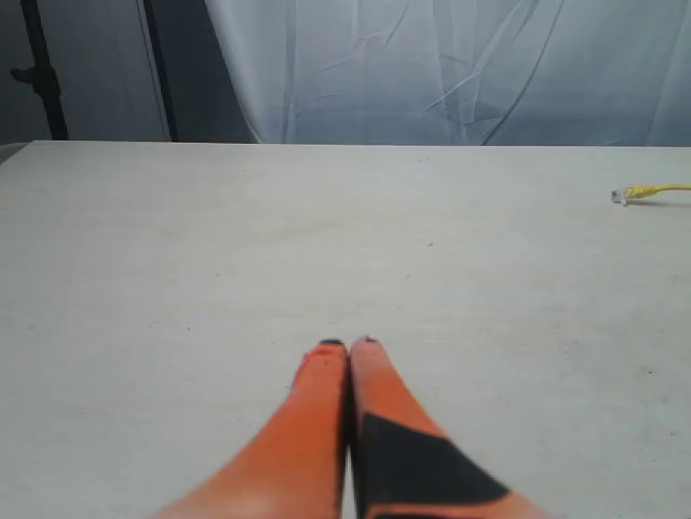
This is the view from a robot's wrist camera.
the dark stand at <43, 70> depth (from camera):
0.69 m
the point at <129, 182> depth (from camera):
0.59 m
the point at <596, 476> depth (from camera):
0.29 m
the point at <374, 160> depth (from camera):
0.64 m
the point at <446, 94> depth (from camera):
0.73 m
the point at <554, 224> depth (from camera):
0.51 m
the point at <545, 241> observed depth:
0.49 m
